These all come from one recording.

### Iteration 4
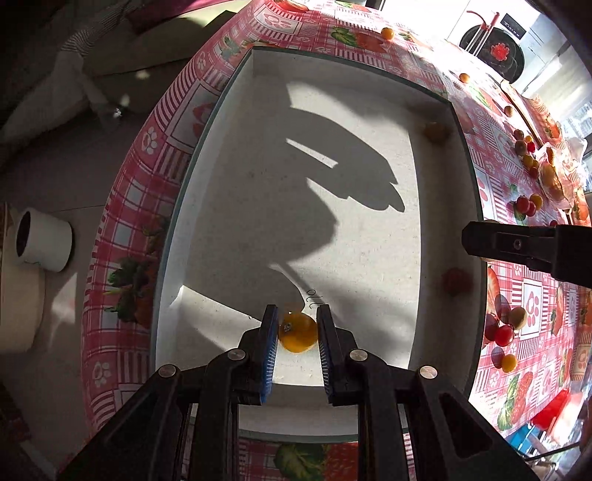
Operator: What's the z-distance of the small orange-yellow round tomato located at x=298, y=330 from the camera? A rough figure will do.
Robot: 11 centimetres
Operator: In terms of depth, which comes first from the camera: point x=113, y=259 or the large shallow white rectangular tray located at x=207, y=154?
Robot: Point x=113, y=259
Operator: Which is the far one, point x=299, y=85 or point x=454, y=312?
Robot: Point x=299, y=85

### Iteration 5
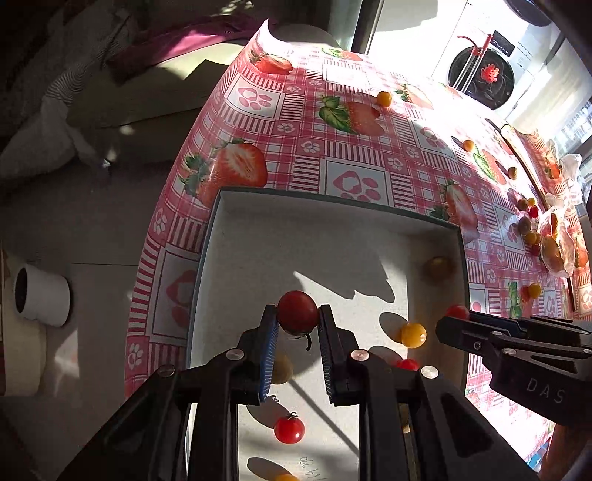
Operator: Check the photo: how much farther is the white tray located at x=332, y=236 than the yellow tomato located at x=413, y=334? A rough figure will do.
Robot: 4 centimetres
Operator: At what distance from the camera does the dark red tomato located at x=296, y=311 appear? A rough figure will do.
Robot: 11 centimetres
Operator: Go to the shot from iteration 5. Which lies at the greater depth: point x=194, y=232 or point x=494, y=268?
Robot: Point x=494, y=268
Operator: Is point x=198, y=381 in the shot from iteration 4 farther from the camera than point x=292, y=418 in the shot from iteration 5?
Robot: No

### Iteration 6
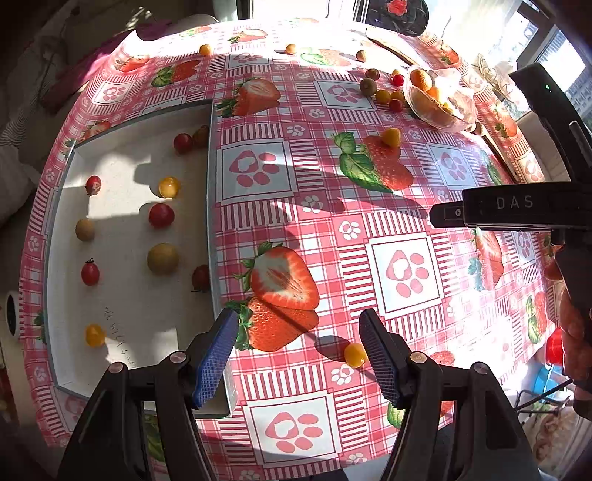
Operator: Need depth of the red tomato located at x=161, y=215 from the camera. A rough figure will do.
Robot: 17 centimetres
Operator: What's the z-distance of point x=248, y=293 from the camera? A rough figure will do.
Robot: 18 centimetres
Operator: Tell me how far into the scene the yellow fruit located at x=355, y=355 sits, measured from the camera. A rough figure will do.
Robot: 16 centimetres
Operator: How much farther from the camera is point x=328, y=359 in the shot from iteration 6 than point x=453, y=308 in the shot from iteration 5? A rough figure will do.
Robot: 4 centimetres
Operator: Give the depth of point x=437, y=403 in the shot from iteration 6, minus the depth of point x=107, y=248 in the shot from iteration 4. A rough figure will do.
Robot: -5 centimetres

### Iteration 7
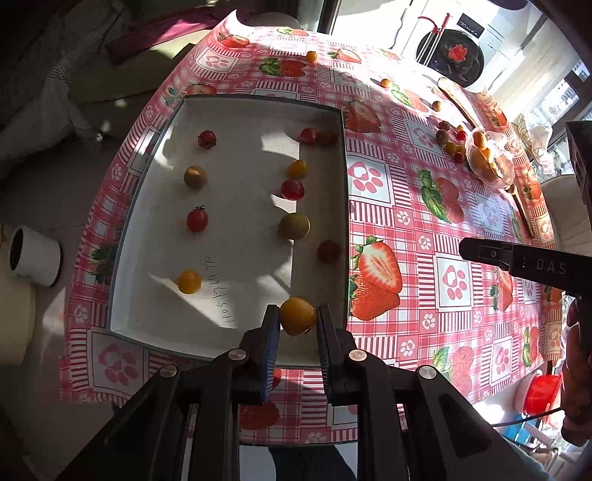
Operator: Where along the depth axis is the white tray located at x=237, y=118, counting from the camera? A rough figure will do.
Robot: 26 centimetres
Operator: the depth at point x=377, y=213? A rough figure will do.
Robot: 25 centimetres
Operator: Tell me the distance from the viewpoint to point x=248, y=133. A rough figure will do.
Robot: 26 centimetres
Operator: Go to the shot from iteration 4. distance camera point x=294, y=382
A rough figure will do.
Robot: 13 centimetres
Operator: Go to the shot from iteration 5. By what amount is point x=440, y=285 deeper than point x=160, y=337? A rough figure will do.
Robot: 5 centimetres
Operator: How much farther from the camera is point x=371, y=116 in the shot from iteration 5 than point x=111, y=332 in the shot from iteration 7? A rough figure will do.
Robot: 12 centimetres
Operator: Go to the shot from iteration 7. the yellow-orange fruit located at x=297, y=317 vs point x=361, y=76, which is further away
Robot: Point x=361, y=76
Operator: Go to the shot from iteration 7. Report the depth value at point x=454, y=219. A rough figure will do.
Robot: 27 centimetres
